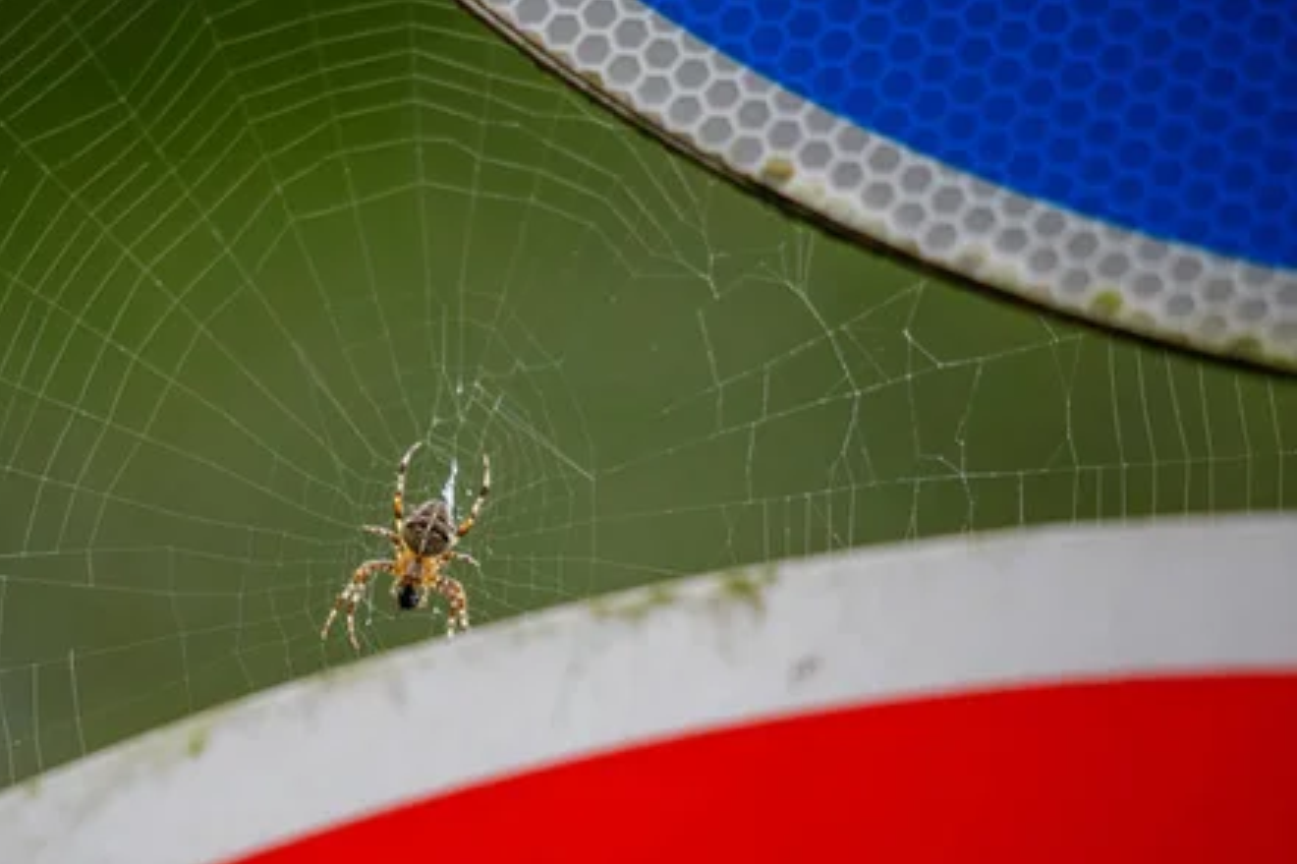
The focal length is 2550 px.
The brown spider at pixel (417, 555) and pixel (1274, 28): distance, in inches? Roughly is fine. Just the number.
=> 7
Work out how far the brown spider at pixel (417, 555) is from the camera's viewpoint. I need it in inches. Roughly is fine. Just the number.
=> 15
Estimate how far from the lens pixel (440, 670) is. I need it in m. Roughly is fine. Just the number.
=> 0.26
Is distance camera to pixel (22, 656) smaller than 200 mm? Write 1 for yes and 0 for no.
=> 0
